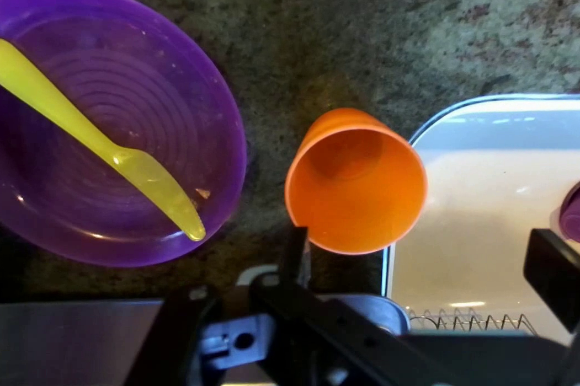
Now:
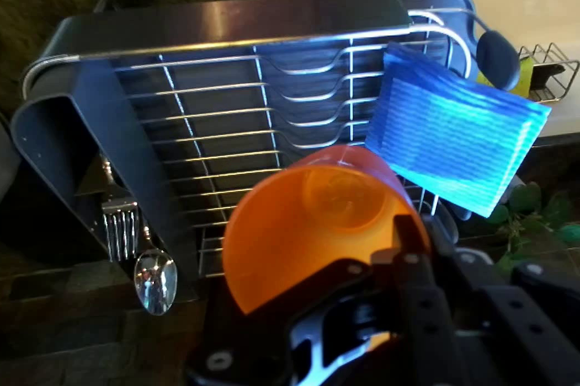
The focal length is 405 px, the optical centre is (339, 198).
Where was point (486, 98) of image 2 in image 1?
out of view
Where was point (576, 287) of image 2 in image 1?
on the gripper
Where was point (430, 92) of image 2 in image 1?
out of view
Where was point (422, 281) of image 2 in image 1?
on the gripper
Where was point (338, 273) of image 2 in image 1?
on the gripper
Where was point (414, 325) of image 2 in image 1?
on the gripper
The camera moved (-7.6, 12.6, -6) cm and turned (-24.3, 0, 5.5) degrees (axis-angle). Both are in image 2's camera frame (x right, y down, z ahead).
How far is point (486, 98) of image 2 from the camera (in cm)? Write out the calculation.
Same point in image 1: out of view, so can't triangulate
Depth by eye ≈ 34.3 cm
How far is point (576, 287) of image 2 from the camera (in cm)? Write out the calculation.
Same point in image 1: it moves with the camera, so can't triangulate
Depth by eye ≈ 11.0 cm
